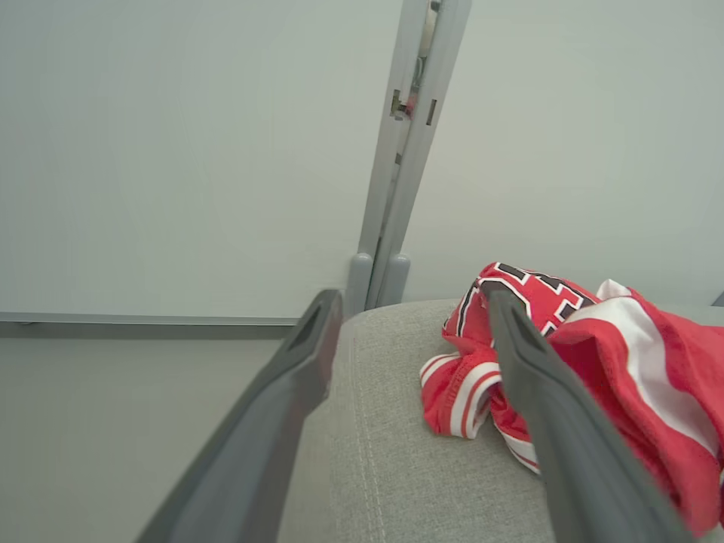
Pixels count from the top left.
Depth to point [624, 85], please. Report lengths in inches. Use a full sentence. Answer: Seen from the camera, point [624, 85] lies at a depth of 20.7 in.
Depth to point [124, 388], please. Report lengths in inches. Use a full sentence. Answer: Seen from the camera, point [124, 388] lies at a depth of 25.1 in.
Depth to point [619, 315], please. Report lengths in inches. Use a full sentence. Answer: Seen from the camera, point [619, 315] lies at a depth of 7.1 in.
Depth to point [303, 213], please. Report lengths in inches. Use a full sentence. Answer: Seen from the camera, point [303, 213] lies at a depth of 23.5 in.
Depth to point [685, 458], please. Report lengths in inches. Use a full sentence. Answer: Seen from the camera, point [685, 458] lies at a depth of 6.0 in.
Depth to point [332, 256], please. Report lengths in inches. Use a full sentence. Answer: Seen from the camera, point [332, 256] lies at a depth of 25.6 in.
